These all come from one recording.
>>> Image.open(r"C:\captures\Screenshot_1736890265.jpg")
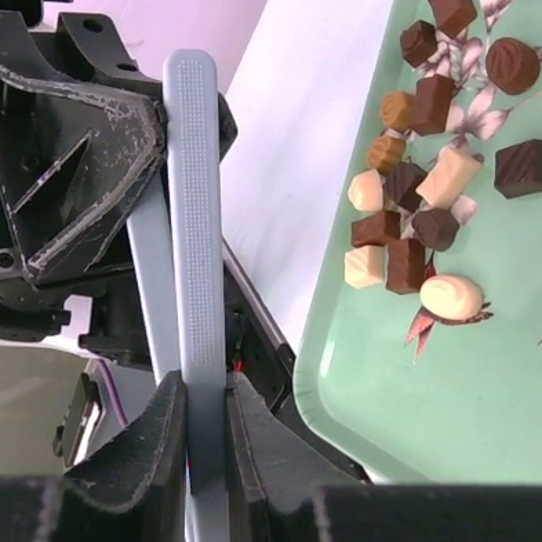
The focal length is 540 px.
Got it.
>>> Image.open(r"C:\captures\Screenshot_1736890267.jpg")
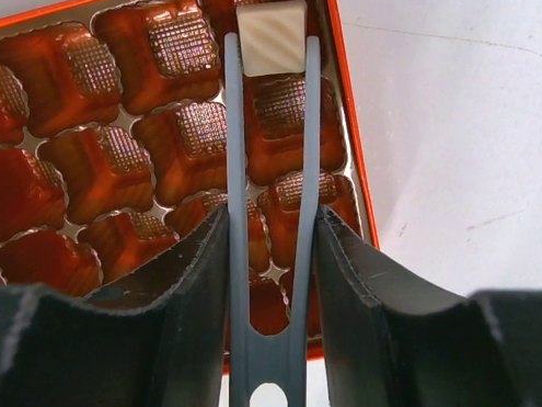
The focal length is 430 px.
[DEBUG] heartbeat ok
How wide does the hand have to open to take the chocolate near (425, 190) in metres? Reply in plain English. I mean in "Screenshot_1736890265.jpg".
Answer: 0.02 m or so.
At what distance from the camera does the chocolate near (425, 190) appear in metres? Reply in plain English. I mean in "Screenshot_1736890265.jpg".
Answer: It's roughly 0.34 m from the lens.
